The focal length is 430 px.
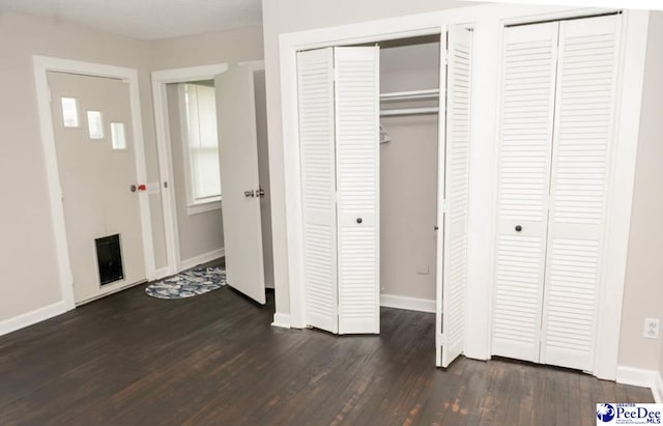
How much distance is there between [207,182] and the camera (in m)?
5.45

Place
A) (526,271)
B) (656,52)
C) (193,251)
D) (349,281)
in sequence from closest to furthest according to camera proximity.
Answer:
1. (656,52)
2. (526,271)
3. (349,281)
4. (193,251)

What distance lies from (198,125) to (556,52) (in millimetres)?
4076

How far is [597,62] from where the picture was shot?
2.35m

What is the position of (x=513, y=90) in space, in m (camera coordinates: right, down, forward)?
(1.08, -0.73, 2.54)

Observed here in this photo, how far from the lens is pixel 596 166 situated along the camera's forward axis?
242 cm

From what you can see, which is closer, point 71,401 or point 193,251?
point 71,401

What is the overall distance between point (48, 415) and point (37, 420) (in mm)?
50

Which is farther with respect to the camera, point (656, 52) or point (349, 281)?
point (349, 281)

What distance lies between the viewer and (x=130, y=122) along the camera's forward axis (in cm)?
434

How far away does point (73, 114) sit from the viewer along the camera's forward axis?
3.82 meters

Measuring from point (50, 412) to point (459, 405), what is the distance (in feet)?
7.44

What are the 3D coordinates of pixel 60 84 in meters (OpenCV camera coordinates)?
(-2.35, -1.11, 3.70)

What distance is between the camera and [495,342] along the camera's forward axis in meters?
2.79

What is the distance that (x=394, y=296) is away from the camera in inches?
147

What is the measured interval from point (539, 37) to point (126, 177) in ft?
12.6

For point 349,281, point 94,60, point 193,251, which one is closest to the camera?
point 349,281

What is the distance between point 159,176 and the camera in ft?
15.3

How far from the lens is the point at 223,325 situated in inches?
136

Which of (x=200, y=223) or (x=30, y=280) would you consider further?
(x=200, y=223)

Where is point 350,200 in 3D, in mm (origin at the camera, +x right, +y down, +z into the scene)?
(138, -89, 3068)

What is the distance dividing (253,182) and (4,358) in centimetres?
220

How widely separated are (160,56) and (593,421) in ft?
15.6
